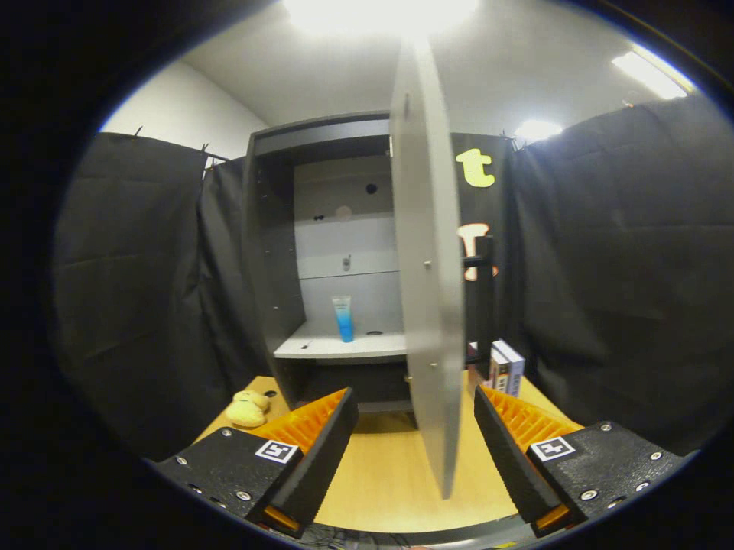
Measured from the camera, the blue tube @ x=342, y=318 is 60.0 cm away.
In this photo, of the spot at x=485, y=397 and the dark cabinet @ x=272, y=253, the more distant one is the dark cabinet @ x=272, y=253.
For the spot at x=504, y=120 versus the spot at x=270, y=134, the deeper object is the spot at x=504, y=120.
The nearer to the camera, of the spot at x=358, y=294 and the spot at x=508, y=315, is the spot at x=358, y=294.
The Euclidean distance from the blue tube @ x=342, y=318 to the dark cabinet @ x=272, y=253 measures 27.4 cm.
The photo places the spot at x=262, y=228 at a depth of 58.8 cm.
The spot at x=270, y=308 appears at a camera distance of 59.6 cm.
Measured in 3D, the distance from the spot at x=508, y=315 to the spot at x=358, y=294 is 77.3 cm.
